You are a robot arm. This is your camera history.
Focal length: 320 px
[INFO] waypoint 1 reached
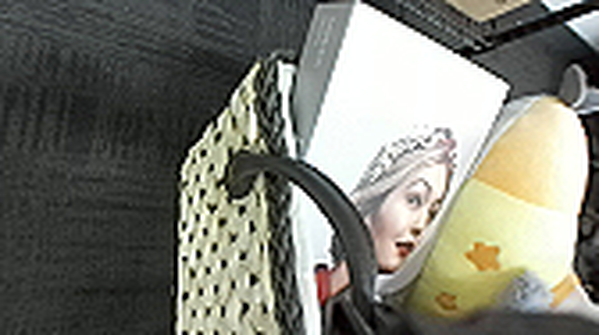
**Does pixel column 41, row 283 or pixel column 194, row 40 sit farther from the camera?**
Probably pixel column 194, row 40.

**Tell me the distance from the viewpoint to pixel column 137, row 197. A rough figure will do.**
Maybe 500 millimeters.

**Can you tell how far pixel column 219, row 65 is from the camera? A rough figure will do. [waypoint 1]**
Looks like 592 millimeters.

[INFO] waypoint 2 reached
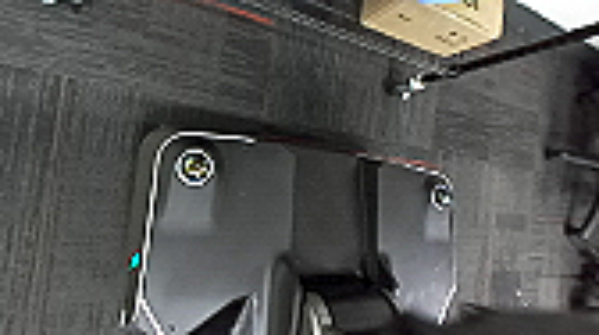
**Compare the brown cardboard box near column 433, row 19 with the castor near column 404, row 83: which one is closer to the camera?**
The closer one is the brown cardboard box.

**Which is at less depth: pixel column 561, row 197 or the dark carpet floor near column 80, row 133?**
Looks like the dark carpet floor near column 80, row 133.

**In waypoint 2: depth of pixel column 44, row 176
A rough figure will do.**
612 millimeters, roughly.

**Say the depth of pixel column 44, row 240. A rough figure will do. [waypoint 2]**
614 millimeters or so.

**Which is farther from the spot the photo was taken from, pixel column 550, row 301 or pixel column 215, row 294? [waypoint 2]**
I think pixel column 550, row 301.

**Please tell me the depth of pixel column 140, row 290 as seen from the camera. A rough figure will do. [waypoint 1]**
Pixel column 140, row 290 sits about 499 millimeters away.

